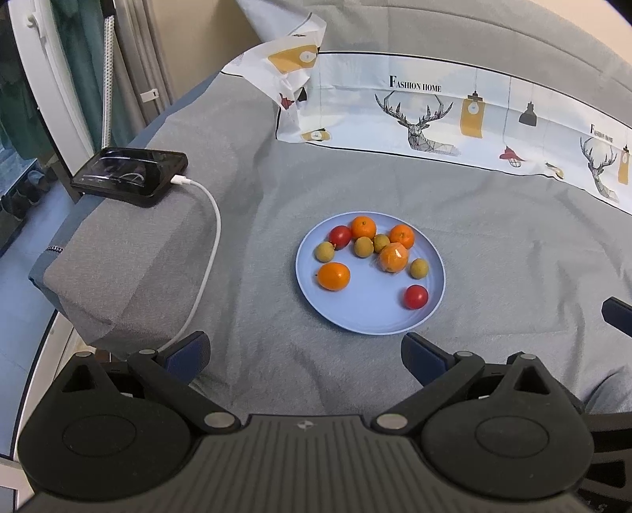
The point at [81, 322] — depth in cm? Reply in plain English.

Maybe 19.4 centimetres.

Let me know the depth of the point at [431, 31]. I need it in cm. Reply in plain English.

45.7 centimetres.

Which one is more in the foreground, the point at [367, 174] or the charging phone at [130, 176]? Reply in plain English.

It looks like the charging phone at [130, 176] is nearer.

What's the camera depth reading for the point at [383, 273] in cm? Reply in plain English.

38.2 centimetres.

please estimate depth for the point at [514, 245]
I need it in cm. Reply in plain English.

I'd estimate 40.7 centimetres.

